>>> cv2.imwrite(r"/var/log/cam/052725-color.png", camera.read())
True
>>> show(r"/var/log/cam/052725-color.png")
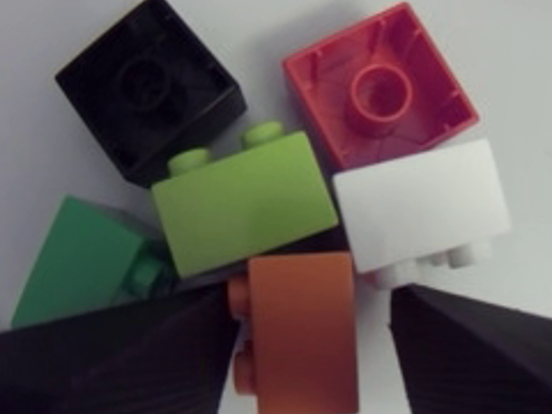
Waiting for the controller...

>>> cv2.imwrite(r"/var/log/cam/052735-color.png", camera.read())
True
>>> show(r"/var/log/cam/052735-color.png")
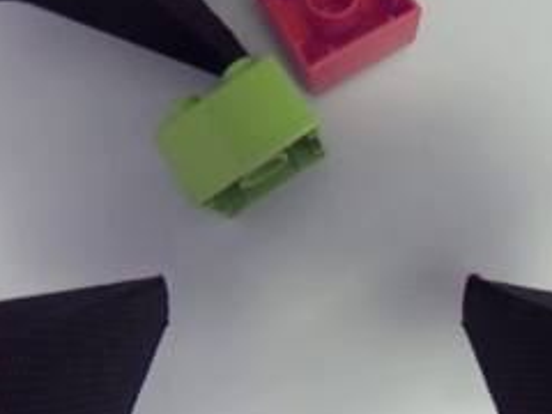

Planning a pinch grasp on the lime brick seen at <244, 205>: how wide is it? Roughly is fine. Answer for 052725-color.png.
20 millimeters

